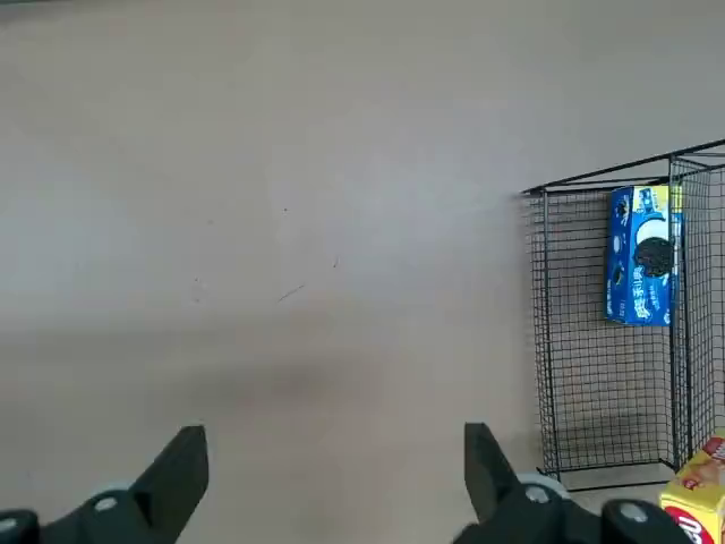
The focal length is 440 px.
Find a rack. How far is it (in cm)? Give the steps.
Pixel: (547, 329)
Opposite edges: (623, 165), (641, 465)
Span in the image = sqrt((641 - 623)^2 + (465 - 165)^2) = 301 px
Actual span ≈ 42.2 cm
Depth = focal length * actual span / span in the image = 440 * 42.2 / 301 = 61.7 cm
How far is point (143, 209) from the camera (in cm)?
59.7
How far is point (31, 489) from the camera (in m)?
0.615
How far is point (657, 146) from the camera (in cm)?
59.8
